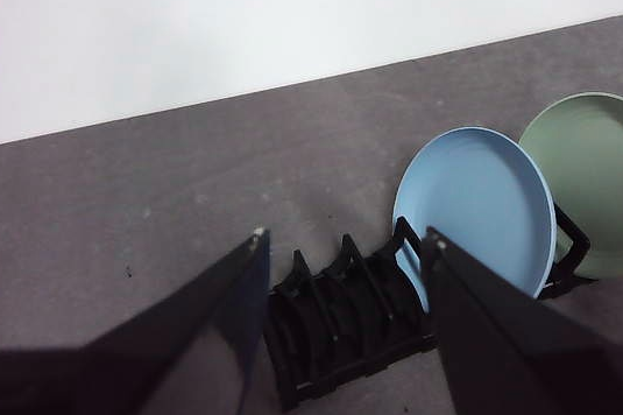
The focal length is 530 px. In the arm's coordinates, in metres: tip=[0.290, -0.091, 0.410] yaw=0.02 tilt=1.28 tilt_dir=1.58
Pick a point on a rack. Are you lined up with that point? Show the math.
Rack: at (344, 307)
Spot straight below the gripper: below the picture
Gap right in the picture ~ 0.006 m
Gap up in the picture ~ 0.239 m
Picture right, in the arm's axes = (cos(yaw), sin(yaw)) = (cos(0.02), sin(0.02)) = (1.000, 0.020)
Picture up, in the arm's axes = (-sin(yaw), cos(yaw)) = (-0.020, 1.000)
Move = gap right * picture right + gap up * picture up = 0.006 * (1.000, 0.020) + 0.239 * (-0.020, 1.000) = (0.001, 0.239) m
Goal = tip + move = (0.290, -0.091) + (0.001, 0.239) = (0.291, 0.148) m
Length of the move = sqrt(0.001**2 + 0.239**2) = 0.239 m
Lined up (within 0.02 m)? 0.239 >= 0.02, so no
